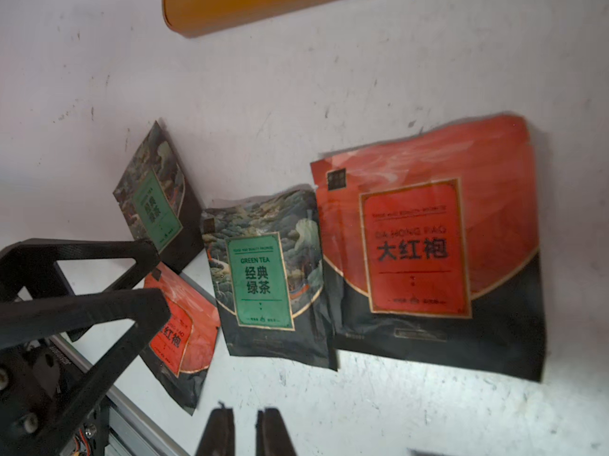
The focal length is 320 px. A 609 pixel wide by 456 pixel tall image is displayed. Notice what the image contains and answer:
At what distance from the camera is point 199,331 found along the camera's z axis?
0.21 meters

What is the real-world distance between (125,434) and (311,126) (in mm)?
309

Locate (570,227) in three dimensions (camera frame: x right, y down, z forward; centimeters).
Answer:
(8.7, 0.1, 12.4)

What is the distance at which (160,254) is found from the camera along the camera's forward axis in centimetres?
22.0

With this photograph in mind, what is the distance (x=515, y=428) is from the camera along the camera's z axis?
13.3 cm

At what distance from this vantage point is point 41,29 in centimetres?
28.4

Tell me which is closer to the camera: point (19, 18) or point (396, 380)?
point (396, 380)

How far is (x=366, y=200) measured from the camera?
0.485ft

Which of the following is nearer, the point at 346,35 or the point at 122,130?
the point at 346,35

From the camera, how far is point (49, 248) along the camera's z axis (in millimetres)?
170

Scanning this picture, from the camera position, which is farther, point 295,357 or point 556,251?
point 295,357

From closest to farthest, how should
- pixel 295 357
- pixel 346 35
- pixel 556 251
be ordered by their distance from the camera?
pixel 556 251 < pixel 346 35 < pixel 295 357

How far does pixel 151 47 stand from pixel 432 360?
0.803ft

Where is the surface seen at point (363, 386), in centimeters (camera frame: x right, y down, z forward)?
(2.8, 7.4, 16.1)

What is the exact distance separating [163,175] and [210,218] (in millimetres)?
55

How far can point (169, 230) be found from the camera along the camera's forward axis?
0.700ft

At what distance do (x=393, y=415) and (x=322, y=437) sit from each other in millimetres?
44

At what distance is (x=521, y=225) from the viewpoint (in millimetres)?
126

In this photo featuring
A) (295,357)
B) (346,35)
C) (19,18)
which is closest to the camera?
(346,35)

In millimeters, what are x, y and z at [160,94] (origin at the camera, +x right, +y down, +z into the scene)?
(-101, -87, 212)

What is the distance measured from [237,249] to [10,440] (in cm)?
12.7

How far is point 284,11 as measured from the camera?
0.16 metres

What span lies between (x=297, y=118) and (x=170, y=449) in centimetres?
25.6
